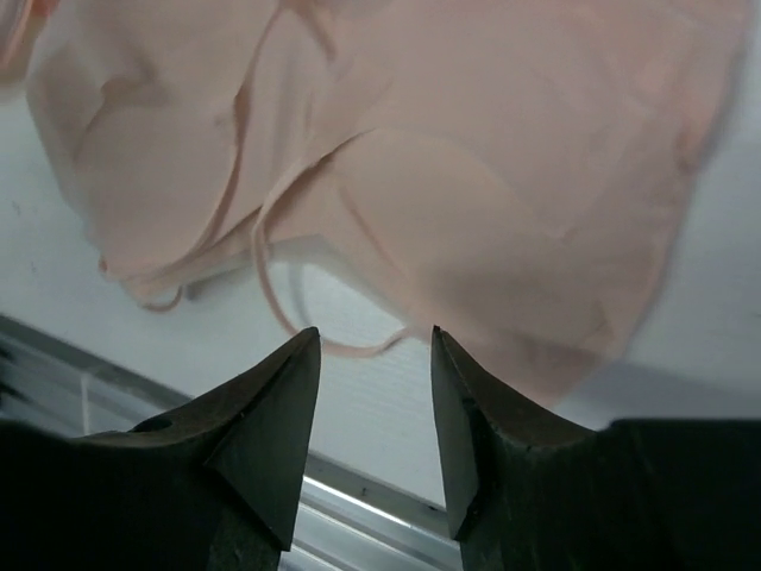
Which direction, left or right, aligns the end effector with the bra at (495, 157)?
Hmm, right.
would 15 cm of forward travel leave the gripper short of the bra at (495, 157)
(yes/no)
no
